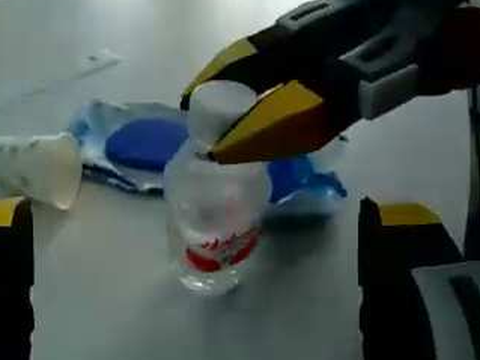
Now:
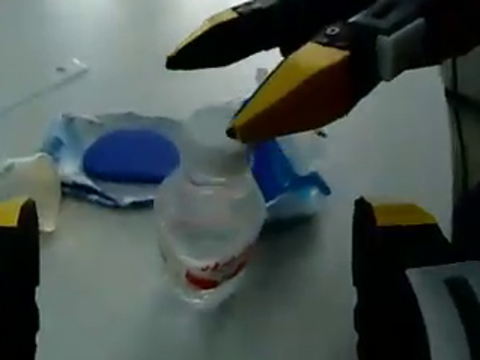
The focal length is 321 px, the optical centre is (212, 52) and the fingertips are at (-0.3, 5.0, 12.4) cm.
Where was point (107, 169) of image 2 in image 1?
[129, 155]
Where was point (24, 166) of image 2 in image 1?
[49, 144]
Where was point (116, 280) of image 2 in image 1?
[126, 263]
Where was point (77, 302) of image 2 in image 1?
[85, 281]
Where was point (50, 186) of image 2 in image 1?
[71, 166]
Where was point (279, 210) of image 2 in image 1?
[293, 206]
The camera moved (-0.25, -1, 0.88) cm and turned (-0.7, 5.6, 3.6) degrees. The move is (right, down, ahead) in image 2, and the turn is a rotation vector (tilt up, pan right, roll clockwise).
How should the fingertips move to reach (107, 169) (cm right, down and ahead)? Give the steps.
In image 1: (129, 155)
Lens distortion: too large to triangulate
Depth ≈ 30.0 cm
Right of the camera ≈ -10.8 cm
Down from the camera ≈ 12.0 cm
From the fingertips = (right, down, depth) - fingertips = (-10.8, 12.0, 30.0) - (-0.3, 5.0, 12.4) = (-10.5, 7.0, 17.6) cm
Between the fingers? no
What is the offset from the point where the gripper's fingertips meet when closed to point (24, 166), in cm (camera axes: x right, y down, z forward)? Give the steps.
In image 1: (49, 144)
Lens distortion: too large to triangulate
Depth ≈ 23.2 cm
Right of the camera ≈ -16.4 cm
Down from the camera ≈ 9.9 cm
From the fingertips = (right, down, depth) - fingertips = (-16.4, 9.9, 23.2) - (-0.3, 5.0, 12.4) = (-16.1, 4.9, 10.8) cm
Between the fingers? no
